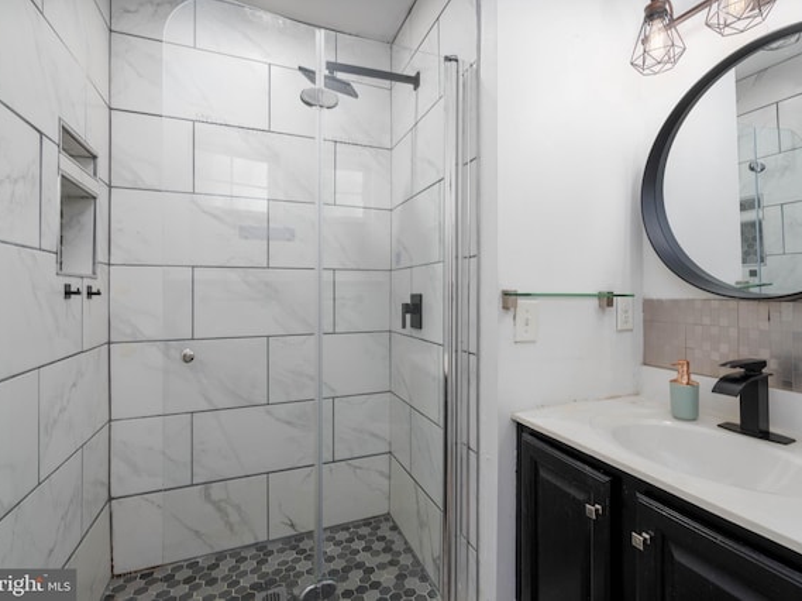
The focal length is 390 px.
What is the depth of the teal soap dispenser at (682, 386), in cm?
109.4
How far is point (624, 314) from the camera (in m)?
1.336
